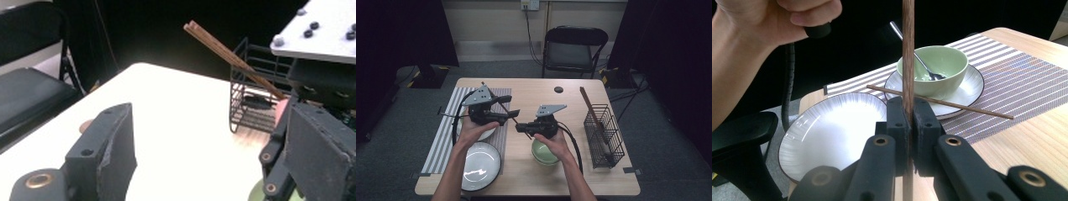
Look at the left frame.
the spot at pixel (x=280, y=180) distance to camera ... 16.7 centimetres
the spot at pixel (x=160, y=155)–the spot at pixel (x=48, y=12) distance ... 68.2 centimetres
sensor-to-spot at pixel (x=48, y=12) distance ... 89.3 centimetres
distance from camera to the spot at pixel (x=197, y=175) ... 41.3 centimetres
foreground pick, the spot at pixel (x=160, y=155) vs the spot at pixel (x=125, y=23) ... the spot at pixel (x=160, y=155)
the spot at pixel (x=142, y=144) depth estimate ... 47.3 centimetres
